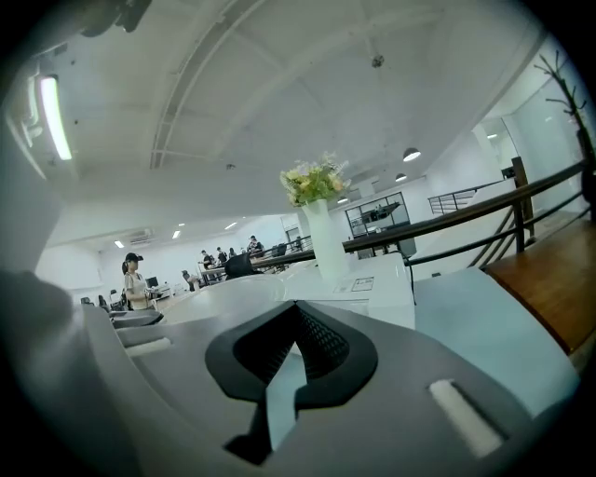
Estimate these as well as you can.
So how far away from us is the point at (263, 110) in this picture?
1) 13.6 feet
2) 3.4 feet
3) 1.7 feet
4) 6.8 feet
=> 4) 6.8 feet
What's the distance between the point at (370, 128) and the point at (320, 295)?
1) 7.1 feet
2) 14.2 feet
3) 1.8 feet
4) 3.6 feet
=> 2) 14.2 feet
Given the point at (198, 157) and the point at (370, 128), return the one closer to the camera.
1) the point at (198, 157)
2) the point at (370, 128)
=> 1) the point at (198, 157)
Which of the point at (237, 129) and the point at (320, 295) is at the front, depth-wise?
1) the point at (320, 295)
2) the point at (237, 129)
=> 1) the point at (320, 295)
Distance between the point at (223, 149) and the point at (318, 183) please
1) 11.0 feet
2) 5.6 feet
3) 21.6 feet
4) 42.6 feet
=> 1) 11.0 feet
